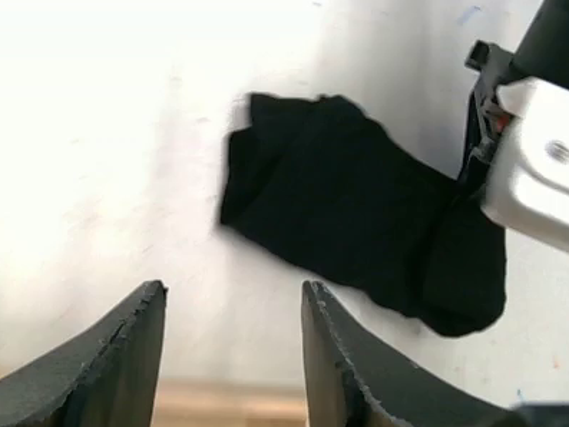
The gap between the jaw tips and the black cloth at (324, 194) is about 17.4 centimetres.
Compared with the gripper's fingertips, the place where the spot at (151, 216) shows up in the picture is higher.
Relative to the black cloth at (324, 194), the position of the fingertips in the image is lower.
